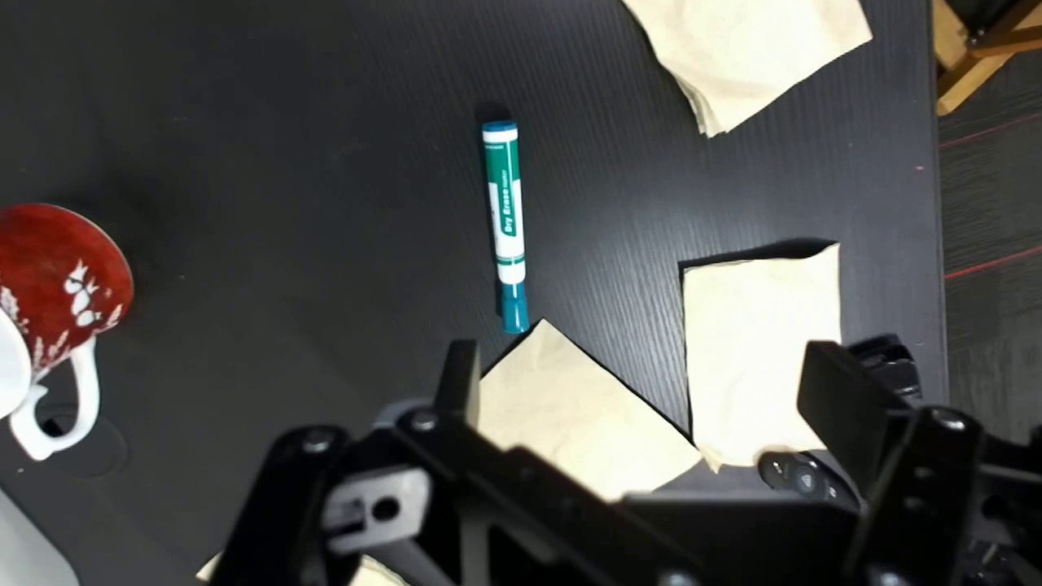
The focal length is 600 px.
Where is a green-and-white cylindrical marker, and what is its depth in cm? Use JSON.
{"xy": [497, 131], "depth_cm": 33.3}
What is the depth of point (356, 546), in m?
0.112
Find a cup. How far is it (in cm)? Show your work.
Position in the image: (67, 283)
Edges: (66, 210), (66, 448)
Apparent size = 448 - 210 = 238 px
Actual size ≈ 13.7 cm
Depth = focal length × actual size / apparent size = 600 × 13.7 / 238 = 34.5 cm
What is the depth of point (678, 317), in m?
0.406
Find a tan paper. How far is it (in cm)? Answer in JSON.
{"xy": [761, 303], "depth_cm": 40.4}
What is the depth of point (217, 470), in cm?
44.4
